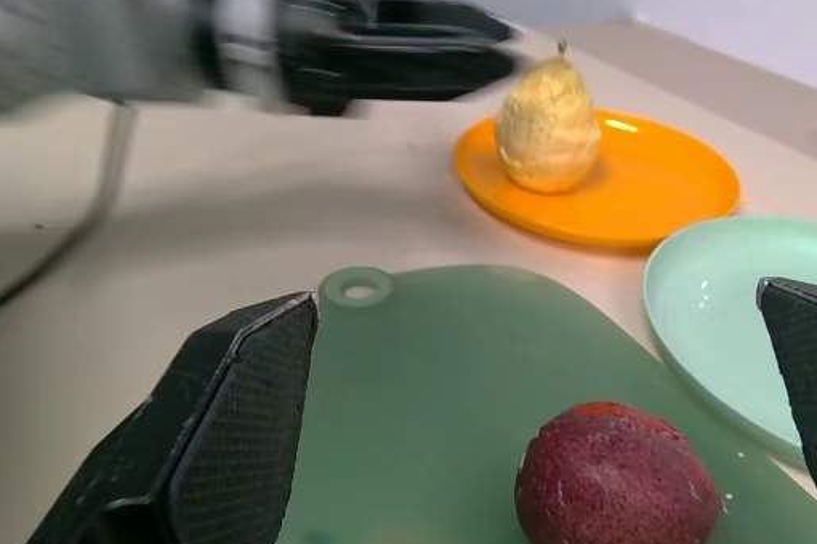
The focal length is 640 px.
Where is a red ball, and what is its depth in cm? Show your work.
Position in the image: (617, 495)
Edges: (524, 459), (707, 537)
Size in pixels = sqrt((707 - 524)^2 + (537 - 459)^2) = 199 px
True size: about 6.2 cm
Distance from the camera = focal length * true size / size in pixels = 640 * 6.2 / 199 = 19.9 cm
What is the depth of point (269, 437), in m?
0.079
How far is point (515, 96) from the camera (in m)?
0.403
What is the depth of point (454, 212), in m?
0.409
